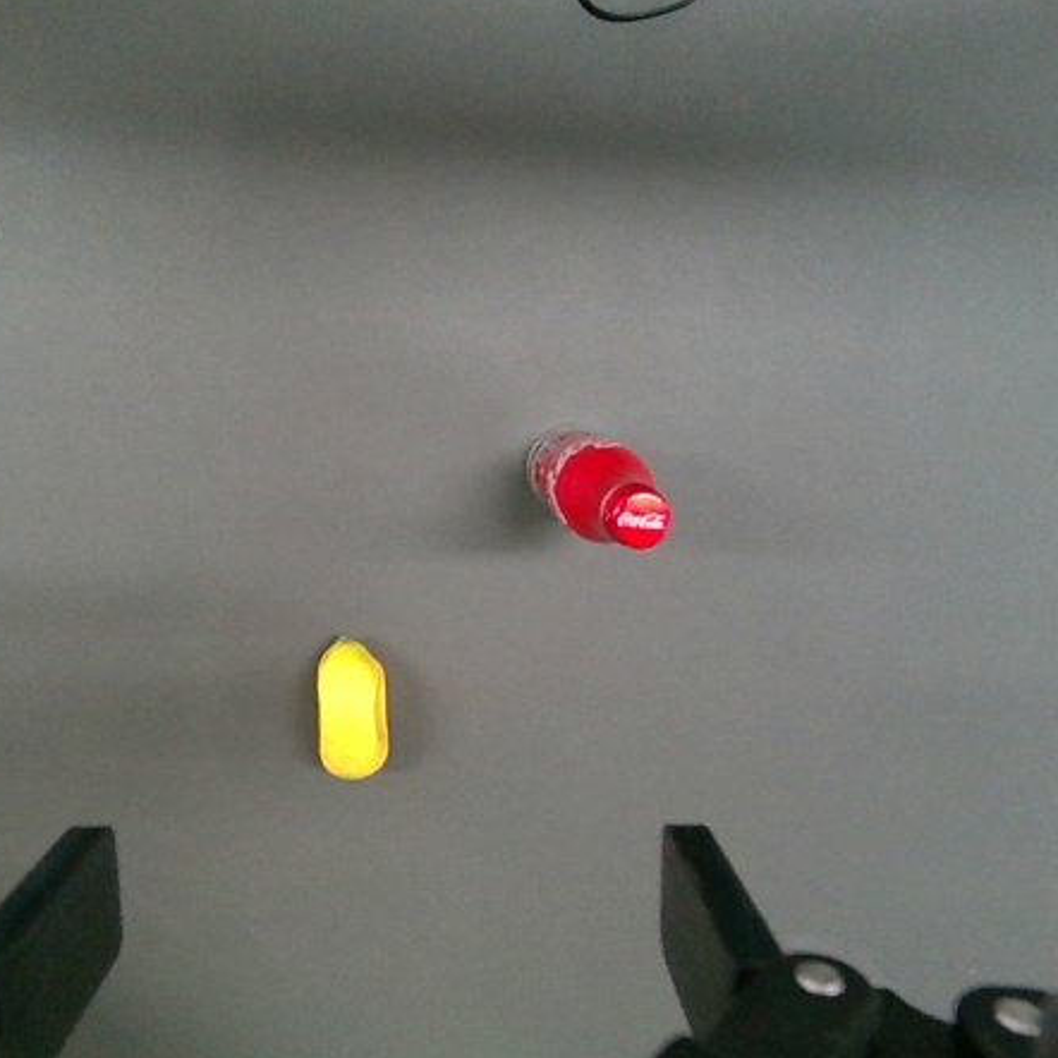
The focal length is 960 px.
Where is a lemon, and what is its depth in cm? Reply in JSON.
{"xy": [353, 707], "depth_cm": 56.6}
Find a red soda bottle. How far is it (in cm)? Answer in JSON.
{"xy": [604, 489], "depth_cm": 45.6}
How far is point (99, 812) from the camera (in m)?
0.643
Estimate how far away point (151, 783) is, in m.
0.624
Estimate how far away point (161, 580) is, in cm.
59.7
